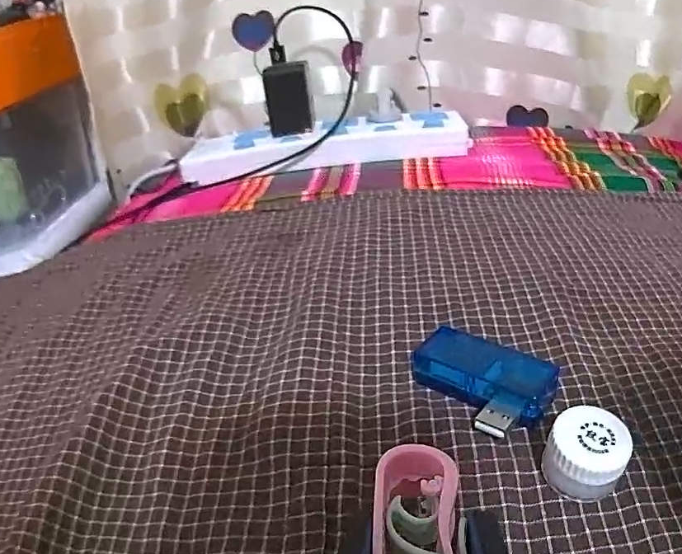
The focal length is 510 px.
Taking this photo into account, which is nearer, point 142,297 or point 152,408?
point 152,408

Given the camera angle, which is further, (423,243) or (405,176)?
(405,176)

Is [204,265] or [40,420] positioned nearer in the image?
[40,420]

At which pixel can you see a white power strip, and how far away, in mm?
(327, 143), 428 mm

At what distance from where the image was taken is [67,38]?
1.311 ft

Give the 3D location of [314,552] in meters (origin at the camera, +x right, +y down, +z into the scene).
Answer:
(-0.010, 0.079, 0.132)

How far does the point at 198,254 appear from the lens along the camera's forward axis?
0.314 meters

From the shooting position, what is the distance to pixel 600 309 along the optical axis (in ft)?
0.718

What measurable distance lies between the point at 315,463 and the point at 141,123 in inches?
18.83

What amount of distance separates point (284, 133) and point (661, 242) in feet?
1.051

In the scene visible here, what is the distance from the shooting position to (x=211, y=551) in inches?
5.42

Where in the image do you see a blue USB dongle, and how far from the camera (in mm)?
(484, 377), 169 mm

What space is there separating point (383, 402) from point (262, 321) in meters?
0.083

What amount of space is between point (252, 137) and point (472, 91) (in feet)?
0.726

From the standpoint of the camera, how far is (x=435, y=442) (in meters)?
0.162

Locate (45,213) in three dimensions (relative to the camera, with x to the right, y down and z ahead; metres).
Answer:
(-0.304, -0.082, 0.462)

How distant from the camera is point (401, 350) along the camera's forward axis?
0.688 ft

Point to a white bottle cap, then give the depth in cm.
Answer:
[585, 452], 12.9 cm

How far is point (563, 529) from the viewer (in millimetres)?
126

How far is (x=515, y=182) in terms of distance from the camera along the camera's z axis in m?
0.357

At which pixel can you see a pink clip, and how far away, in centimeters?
(418, 497), 11.7 centimeters
